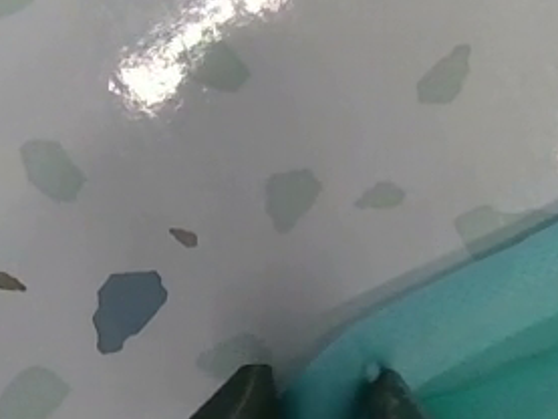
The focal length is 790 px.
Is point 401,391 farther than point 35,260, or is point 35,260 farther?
point 35,260

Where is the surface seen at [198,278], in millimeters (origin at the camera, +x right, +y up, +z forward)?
(-14, -13, 145)

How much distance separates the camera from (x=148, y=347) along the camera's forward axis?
0.495ft

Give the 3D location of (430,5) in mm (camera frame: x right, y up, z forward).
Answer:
(24, 33, 125)

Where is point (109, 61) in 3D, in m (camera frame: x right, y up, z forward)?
(-0.027, 0.024, 0.134)

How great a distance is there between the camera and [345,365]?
0.471 ft

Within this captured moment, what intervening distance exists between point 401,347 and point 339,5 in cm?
6.1

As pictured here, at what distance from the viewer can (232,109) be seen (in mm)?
134

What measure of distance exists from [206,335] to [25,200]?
0.040 m

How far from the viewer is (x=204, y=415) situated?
4.51 inches

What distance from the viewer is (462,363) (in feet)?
0.463

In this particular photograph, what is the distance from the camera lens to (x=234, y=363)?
15.0 cm

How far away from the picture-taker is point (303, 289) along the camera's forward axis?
0.144m

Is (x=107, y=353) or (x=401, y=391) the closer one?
(x=401, y=391)

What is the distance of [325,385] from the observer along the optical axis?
14.6 cm

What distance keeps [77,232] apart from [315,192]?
43 millimetres

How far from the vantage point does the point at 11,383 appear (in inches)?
6.15

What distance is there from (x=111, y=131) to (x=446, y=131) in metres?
0.057

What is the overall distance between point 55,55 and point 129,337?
0.172 feet

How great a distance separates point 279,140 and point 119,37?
0.100ft
